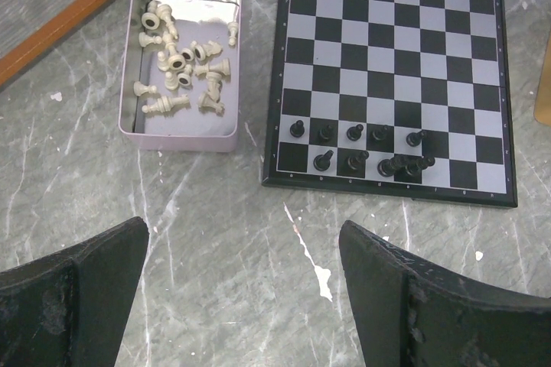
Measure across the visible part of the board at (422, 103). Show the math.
Actual size ≈ 28.1 cm
Opposite edges: (269, 103), (510, 103)
Size in the image = 510 - 269 = 241 px
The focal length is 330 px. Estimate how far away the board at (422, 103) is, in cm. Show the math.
Depth = focal length × actual size / size in the image = 330 × 28.1 / 241 = 38.5 cm
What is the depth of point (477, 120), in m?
0.37
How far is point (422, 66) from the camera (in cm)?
38.2
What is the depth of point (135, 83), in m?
0.36
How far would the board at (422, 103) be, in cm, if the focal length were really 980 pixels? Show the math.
Depth = focal length × actual size / size in the image = 980 × 28.1 / 241 = 114.3 cm
